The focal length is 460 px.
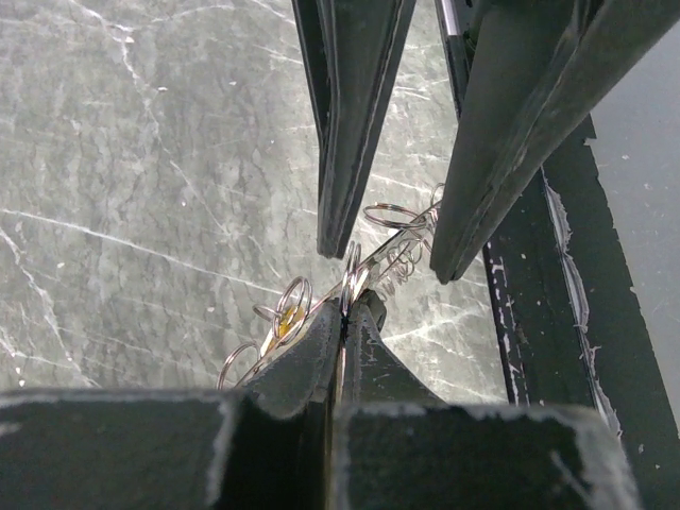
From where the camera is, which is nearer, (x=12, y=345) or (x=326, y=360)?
(x=326, y=360)

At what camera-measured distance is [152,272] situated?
381 millimetres

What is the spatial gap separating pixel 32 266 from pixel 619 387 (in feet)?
1.555

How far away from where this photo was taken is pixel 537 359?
34.5 centimetres

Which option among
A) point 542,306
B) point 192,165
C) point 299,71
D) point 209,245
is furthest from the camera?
point 299,71

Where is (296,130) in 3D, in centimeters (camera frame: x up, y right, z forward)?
(11.6, -3.9, 42.9)

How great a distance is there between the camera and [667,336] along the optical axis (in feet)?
1.137

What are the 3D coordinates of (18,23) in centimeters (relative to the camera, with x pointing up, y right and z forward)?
(23.5, -32.5, 48.4)

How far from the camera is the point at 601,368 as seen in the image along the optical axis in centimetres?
33.8

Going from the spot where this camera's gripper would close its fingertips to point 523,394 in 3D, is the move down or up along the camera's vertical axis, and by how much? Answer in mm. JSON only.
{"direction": "down", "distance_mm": 87}

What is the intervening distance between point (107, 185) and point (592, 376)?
1.411 ft

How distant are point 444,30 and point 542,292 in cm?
29.2

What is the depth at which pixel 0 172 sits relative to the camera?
1.374 feet

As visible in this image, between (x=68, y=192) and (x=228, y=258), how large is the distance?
157mm

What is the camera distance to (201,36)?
0.473 metres

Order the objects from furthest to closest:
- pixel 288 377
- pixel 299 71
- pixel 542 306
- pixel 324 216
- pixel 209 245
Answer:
1. pixel 299 71
2. pixel 209 245
3. pixel 542 306
4. pixel 324 216
5. pixel 288 377

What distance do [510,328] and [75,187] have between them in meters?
0.387

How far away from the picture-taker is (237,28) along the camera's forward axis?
1.564ft

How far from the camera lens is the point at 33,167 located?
16.56 inches

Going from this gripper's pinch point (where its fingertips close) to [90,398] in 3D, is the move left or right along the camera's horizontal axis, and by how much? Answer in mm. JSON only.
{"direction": "left", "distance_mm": 22}

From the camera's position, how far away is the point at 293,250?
1.263ft

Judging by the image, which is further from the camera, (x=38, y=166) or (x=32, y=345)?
(x=38, y=166)

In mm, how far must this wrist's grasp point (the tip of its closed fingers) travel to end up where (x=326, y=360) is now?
55

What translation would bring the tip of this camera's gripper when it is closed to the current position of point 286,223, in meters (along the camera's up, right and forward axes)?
(0.045, -0.048, 0.245)

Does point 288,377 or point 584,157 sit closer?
point 288,377

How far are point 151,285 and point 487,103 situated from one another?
336mm

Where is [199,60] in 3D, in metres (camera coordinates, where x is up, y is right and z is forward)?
(0.193, -0.139, 0.463)
